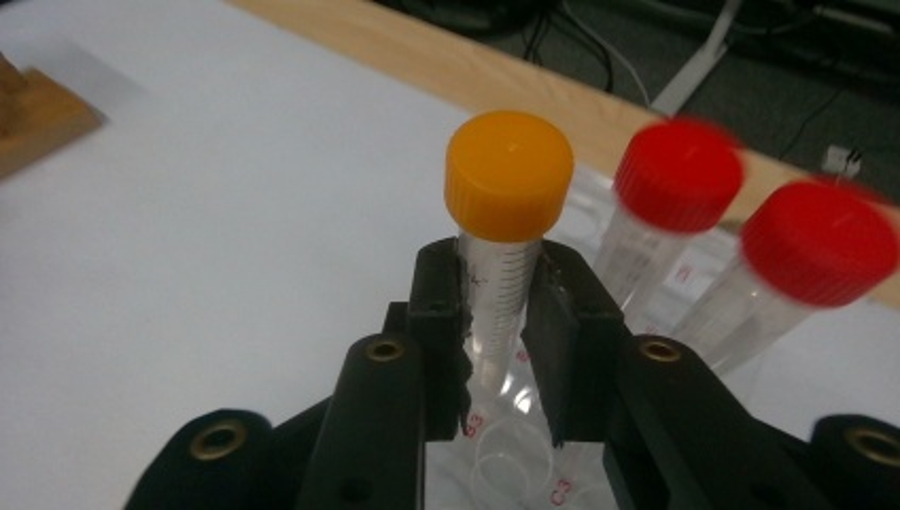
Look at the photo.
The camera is 18.4 cm above the table.
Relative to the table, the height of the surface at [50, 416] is 0.0 cm.
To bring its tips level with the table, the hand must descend 8.8 cm.
